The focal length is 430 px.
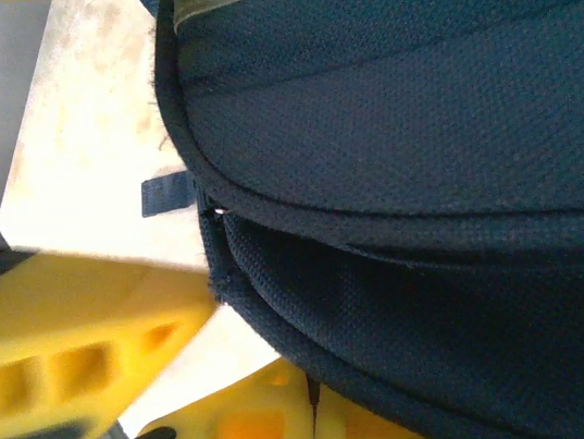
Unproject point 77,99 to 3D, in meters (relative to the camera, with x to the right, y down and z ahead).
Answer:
(-0.198, -0.111, 0.400)

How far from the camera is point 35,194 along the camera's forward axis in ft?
1.476

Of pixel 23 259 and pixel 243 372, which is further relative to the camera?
pixel 243 372

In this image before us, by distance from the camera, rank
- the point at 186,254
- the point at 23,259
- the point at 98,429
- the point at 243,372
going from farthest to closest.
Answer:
1. the point at 186,254
2. the point at 243,372
3. the point at 23,259
4. the point at 98,429

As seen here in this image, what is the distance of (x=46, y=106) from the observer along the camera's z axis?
455mm

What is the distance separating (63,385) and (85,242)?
30.6 centimetres

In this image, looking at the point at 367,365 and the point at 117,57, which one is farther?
the point at 117,57

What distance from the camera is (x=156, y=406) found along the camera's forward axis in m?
0.271

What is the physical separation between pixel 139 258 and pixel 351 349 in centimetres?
25.8

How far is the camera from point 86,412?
0.084 m

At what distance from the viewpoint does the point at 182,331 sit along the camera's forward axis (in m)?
0.088

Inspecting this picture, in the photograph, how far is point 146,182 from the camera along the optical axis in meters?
0.304

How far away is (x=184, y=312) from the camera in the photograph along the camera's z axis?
0.281 feet

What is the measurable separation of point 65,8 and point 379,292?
50.6 centimetres

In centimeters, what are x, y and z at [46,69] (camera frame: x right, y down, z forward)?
(-26.4, -16.2, 46.6)

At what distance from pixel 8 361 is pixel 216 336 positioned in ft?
0.543

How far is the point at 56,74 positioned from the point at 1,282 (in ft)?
1.366

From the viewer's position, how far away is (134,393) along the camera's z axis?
0.088 metres

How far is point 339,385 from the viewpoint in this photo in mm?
67

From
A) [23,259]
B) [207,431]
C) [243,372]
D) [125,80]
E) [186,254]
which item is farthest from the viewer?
[125,80]

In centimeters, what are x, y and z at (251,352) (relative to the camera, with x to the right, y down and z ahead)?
(-2.0, 6.8, 21.9)

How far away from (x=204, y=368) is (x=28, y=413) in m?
0.169

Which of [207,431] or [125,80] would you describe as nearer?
[207,431]
